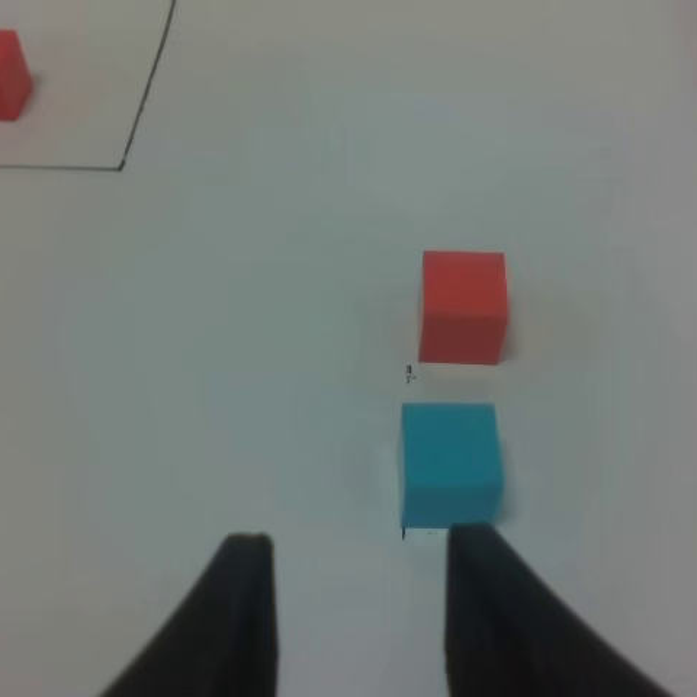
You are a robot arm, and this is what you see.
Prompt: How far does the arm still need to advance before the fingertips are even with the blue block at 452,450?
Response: Approx. 221 mm.

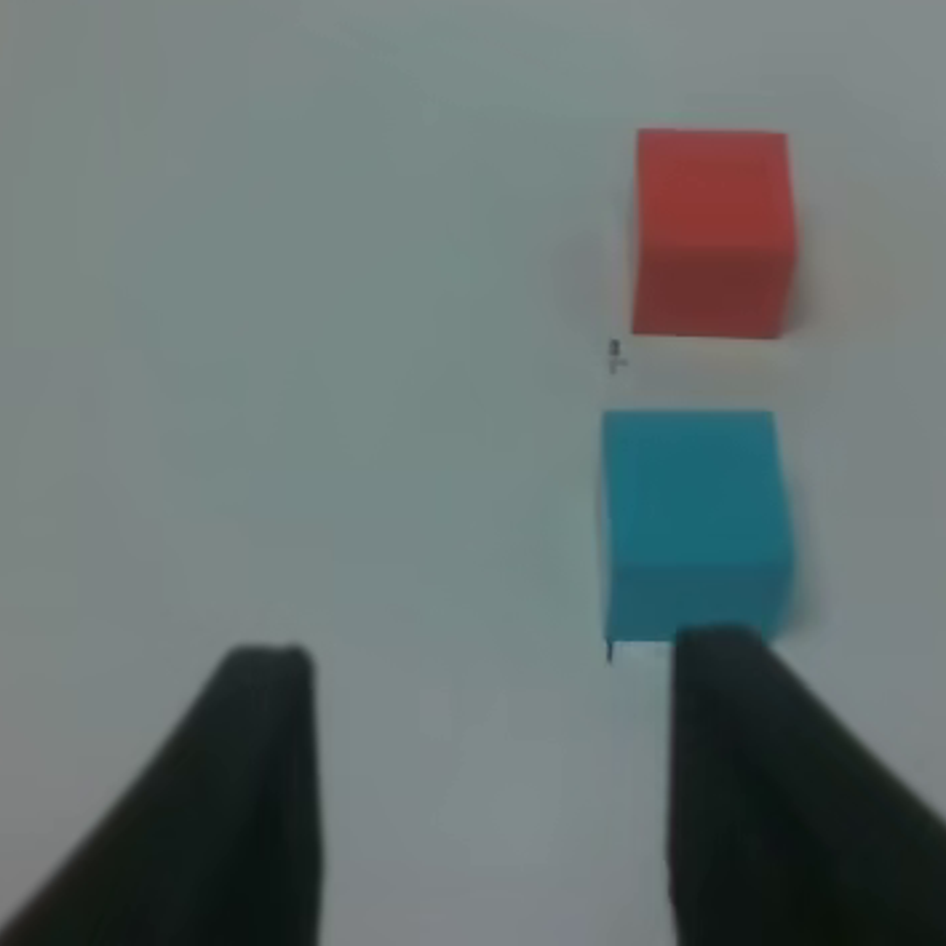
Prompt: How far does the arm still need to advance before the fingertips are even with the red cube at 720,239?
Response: Approx. 286 mm.

